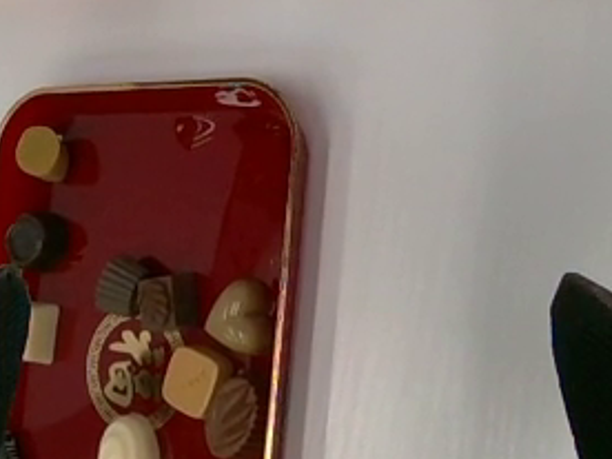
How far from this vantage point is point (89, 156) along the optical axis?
0.399 meters

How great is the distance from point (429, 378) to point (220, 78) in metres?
0.154

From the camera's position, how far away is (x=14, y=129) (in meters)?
0.404

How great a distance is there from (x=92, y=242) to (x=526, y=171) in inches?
7.78

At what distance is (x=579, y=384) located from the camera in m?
0.137

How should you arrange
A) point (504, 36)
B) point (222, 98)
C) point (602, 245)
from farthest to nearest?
point (222, 98) > point (504, 36) > point (602, 245)

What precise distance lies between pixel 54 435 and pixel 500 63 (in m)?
0.252

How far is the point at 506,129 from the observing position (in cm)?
30.7

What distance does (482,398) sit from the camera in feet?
0.989

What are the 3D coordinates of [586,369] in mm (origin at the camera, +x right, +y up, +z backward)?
(43, -21, -134)

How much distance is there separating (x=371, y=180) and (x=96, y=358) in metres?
0.149

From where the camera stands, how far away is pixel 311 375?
334 millimetres

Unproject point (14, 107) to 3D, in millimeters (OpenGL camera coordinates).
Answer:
(-136, 57, -401)

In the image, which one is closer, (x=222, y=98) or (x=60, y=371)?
(x=222, y=98)

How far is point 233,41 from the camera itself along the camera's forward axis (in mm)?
369

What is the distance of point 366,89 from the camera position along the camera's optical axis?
33.6 centimetres

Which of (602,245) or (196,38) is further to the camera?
(196,38)

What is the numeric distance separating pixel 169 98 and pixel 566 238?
0.569ft

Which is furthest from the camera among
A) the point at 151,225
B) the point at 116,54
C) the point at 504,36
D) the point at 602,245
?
the point at 116,54

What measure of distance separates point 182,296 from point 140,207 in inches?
1.97

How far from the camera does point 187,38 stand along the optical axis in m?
0.382

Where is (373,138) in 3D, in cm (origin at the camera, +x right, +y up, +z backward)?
(2.6, 3.5, -33.2)

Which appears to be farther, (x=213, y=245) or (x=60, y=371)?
(x=60, y=371)
